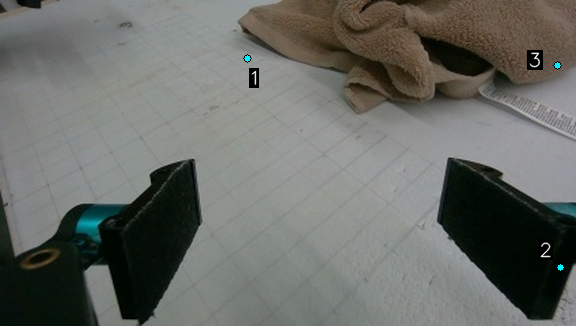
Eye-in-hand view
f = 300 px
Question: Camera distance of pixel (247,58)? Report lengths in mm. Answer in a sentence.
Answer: The photo places pixel (247,58) at a depth of 306 mm.

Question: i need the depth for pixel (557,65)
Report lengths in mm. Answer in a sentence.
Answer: Pixel (557,65) has a depth from the camera of 224 mm.

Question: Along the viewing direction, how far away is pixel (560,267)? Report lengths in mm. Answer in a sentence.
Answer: From where the picture was taken, pixel (560,267) is about 61 mm away.

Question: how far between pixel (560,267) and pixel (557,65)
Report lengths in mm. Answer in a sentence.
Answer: Pixel (557,65) lies at a distance from pixel (560,267) of about 241 mm.

